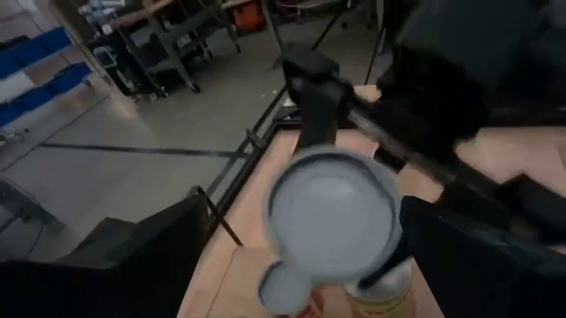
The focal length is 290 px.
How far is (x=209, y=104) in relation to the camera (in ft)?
10.594

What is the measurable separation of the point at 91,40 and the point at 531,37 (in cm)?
469.4

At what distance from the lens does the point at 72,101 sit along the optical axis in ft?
15.418

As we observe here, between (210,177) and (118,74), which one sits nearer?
(210,177)

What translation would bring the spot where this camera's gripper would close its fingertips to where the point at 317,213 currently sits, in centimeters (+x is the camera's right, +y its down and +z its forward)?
(0.6, 0.6, 3.0)

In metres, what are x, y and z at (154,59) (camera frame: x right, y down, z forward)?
(-1.686, -1.319, 3.674)

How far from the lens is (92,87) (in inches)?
187.17

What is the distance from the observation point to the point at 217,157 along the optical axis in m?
2.395

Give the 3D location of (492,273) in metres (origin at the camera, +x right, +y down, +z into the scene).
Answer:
(0.049, 0.027, 0.067)

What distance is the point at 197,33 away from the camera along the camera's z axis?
3828mm

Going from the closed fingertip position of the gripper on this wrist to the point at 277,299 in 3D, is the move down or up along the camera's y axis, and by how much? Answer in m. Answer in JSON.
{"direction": "down", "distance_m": 0.128}

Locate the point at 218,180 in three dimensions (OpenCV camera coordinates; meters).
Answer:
(-0.498, 0.144, 2.164)

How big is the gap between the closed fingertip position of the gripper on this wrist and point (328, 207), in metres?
0.033

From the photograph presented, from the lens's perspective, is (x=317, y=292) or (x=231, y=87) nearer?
(x=317, y=292)

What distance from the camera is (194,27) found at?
3600mm

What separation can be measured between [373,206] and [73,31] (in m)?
4.809

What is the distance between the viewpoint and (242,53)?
417.2cm

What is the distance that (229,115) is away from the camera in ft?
9.498

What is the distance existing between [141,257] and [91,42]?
4.613m

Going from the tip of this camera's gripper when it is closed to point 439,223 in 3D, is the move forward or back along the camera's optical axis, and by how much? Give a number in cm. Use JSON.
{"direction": "back", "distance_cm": 2.4}

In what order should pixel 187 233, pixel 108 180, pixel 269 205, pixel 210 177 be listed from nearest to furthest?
1. pixel 187 233
2. pixel 269 205
3. pixel 210 177
4. pixel 108 180

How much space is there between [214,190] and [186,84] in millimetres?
2408

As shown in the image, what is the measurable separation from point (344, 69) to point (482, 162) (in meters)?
2.475

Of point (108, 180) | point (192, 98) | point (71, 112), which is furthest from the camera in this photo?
point (71, 112)

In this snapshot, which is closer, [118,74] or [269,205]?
[269,205]

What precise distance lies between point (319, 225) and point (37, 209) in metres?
2.967

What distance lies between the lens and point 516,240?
7.1cm
